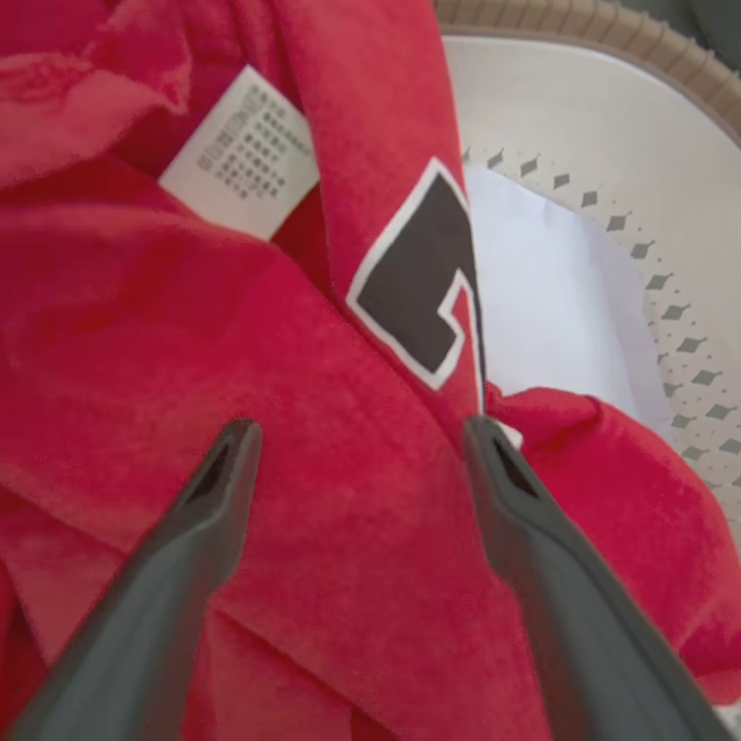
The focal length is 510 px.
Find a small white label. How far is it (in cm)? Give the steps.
Location: (242, 171)
Edge pixels: (201, 122), (300, 200)
Apparent size = √((300 - 201)² + (200 - 122)²) = 126 px
Actual size ≈ 2.5 cm
Distance from the camera = focal length × actual size / apparent size = 510 × 2.5 / 126 = 10.1 cm
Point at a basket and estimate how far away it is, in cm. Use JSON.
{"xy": [608, 114], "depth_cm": 15.8}
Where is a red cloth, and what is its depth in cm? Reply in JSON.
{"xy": [49, 279], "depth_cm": 9.1}
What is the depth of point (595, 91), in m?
0.154
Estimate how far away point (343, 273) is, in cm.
10.3
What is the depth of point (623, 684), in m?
0.057
